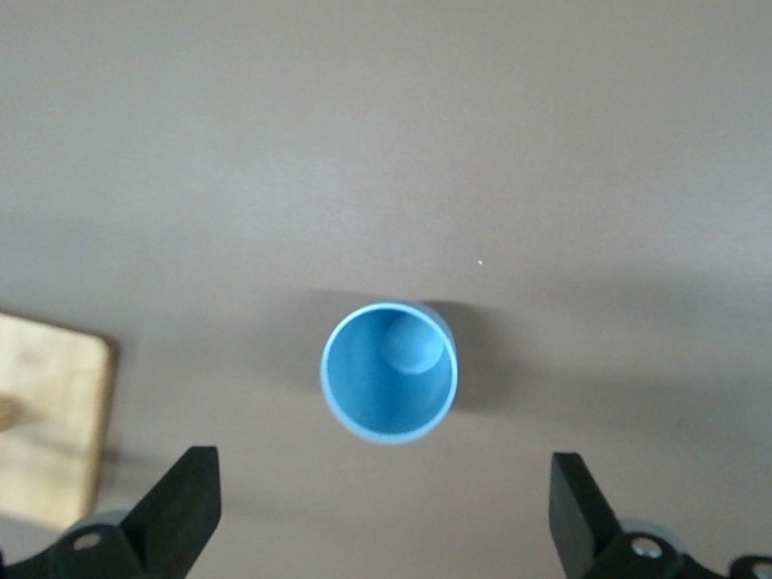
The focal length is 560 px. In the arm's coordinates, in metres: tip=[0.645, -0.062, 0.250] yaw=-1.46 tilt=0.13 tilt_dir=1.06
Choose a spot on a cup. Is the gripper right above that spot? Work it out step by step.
Cup: pixel (391, 373)
Going straight down, the gripper lands at: (444, 350)
Error right in the picture ≈ -0.038 m
Error up in the picture ≈ -0.017 m
Picture right, in the arm's axes = (cos(yaw), sin(yaw)) = (cos(-1.46), sin(-1.46)) = (0.111, -0.994)
Picture up, in the arm's axes = (-sin(yaw), cos(yaw)) = (0.994, 0.111)
Move = error right · picture right + error up · picture up = -0.038 · (0.111, -0.994) + (-0.017) · (0.994, 0.111) = (-0.021, 0.036) m
New position = tip + move = (0.645, -0.062) + (-0.021, 0.036) = (0.624, -0.026) m
Length of the move = √((-0.021)² + 0.036²) = 0.042 m
Lined up (within 0.02 m)? 0.042 ≥ 0.02, so no
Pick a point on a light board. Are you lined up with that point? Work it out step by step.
Light board: pixel (25, 424)
Going straight down, the gripper lands at: (444, 350)
Error right in the picture ≈ -0.340 m
Error up in the picture ≈ -0.061 m
Picture right, in the arm's axes = (cos(yaw), sin(yaw)) = (cos(-1.46), sin(-1.46)) = (0.111, -0.994)
Picture up, in the arm's axes = (-sin(yaw), cos(yaw)) = (0.994, 0.111)
Move = error right · picture right + error up · picture up = -0.340 · (0.111, -0.994) + (-0.061) · (0.994, 0.111) = (-0.098, 0.331) m
New position = tip + move = (0.645, -0.062) + (-0.098, 0.331) = (0.547, 0.269) m
Length of the move = √((-0.098)² + 0.331²) = 0.345 m
Lined up (within 0.02 m)? 0.345 ≥ 0.02, so no
